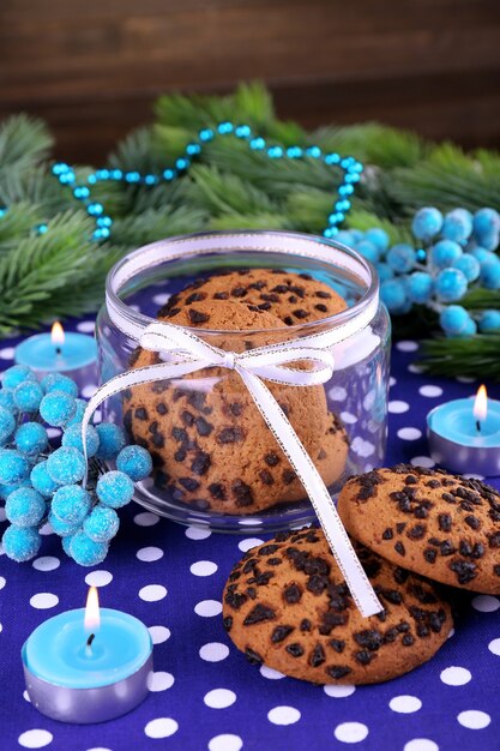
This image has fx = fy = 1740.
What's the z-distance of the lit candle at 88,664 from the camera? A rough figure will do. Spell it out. Fifty-three centimetres.
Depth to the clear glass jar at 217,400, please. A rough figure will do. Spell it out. Fifty-nine centimetres.
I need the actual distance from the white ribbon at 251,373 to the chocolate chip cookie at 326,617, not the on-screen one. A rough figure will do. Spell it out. Nine centimetres.
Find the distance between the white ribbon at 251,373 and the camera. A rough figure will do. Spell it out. Fifty-eight centimetres.
